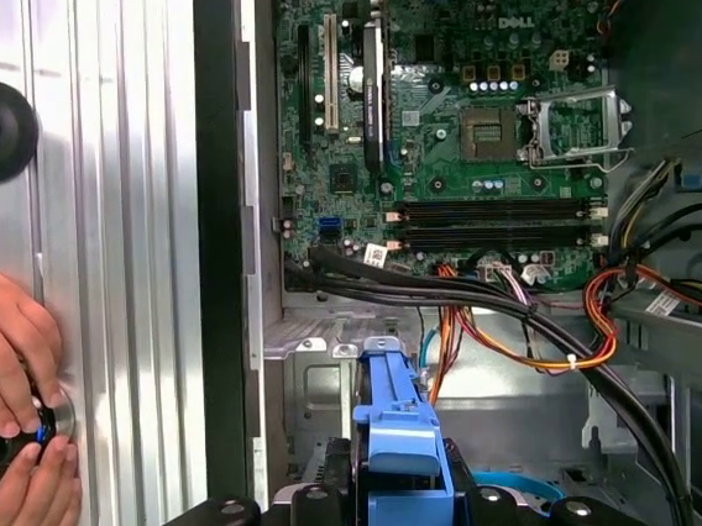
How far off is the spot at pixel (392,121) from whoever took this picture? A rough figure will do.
37 centimeters

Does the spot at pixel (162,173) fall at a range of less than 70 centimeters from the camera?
yes

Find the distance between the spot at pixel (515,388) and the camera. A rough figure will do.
38 centimeters

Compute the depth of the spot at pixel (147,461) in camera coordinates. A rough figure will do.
41 centimeters

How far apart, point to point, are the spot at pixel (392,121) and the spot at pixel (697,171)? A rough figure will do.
24 centimeters

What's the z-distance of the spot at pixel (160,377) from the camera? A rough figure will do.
41 centimeters

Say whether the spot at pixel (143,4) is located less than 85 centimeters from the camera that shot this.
yes

